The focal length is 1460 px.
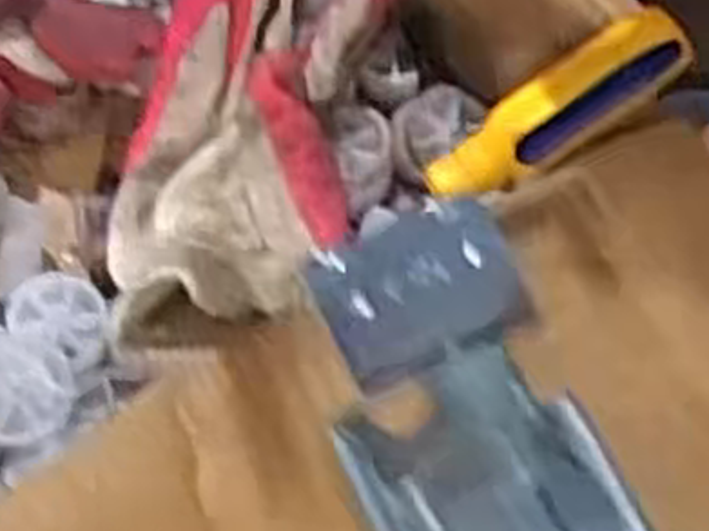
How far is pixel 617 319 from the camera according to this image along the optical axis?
0.45 metres

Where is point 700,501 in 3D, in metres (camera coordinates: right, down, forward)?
(0.103, 0.070, 0.457)

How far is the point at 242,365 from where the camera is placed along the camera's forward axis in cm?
43.1

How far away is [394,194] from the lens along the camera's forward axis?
547mm

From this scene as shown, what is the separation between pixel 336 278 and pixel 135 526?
136 millimetres

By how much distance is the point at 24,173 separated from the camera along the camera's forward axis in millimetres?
540

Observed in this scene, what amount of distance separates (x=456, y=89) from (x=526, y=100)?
93 millimetres

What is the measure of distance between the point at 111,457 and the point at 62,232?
149 millimetres

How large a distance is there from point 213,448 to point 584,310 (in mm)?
118

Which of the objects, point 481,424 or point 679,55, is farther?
point 679,55

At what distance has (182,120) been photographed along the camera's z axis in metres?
0.52

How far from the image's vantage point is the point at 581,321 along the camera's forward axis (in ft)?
1.46

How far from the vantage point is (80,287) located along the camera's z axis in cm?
50.5

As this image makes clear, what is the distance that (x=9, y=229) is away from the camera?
0.50m

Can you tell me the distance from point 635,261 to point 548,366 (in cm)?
4.1

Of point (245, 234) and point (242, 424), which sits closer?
point (242, 424)

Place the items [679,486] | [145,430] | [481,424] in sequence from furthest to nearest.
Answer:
1. [679,486]
2. [145,430]
3. [481,424]

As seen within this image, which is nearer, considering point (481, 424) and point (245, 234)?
point (481, 424)

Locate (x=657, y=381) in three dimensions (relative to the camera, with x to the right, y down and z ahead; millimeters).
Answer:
(89, 34, 449)

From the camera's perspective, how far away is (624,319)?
44.5 centimetres

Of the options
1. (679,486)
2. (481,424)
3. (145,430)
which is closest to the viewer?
(481,424)

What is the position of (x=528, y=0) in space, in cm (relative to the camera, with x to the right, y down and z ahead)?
(5.6, -8.6, 47.6)
